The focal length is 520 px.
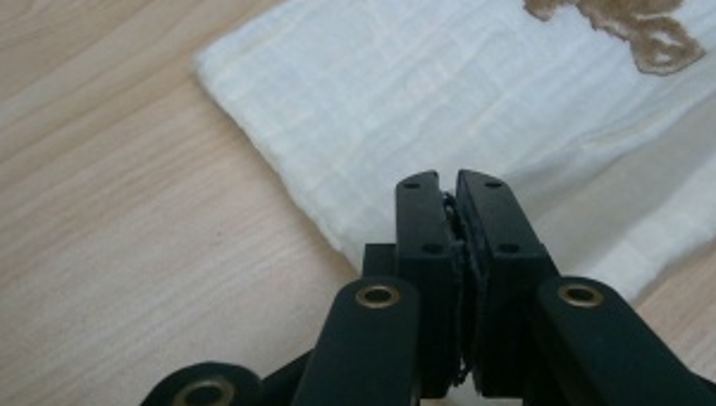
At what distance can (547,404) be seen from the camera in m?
0.07

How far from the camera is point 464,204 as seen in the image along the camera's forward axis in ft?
0.34

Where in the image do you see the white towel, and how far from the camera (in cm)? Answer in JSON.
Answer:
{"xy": [442, 56], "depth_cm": 17.7}

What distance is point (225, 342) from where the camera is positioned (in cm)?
12.9

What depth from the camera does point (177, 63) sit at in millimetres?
181

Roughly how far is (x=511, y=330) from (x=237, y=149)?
4.23 inches

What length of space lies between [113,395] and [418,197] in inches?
3.39

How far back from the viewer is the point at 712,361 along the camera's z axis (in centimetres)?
11.8

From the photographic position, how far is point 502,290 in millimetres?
79

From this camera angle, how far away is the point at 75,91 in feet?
0.58

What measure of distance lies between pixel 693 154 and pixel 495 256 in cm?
11.3

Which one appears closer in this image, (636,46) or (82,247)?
(82,247)

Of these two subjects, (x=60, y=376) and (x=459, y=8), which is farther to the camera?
(x=459, y=8)

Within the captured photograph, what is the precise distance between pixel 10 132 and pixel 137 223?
0.06 metres

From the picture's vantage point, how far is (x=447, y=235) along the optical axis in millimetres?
88

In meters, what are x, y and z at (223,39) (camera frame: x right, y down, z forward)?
(-0.046, -0.057, 0.186)

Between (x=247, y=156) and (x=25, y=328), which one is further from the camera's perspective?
(x=247, y=156)

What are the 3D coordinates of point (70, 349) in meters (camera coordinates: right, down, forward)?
(-0.070, 0.036, 0.131)
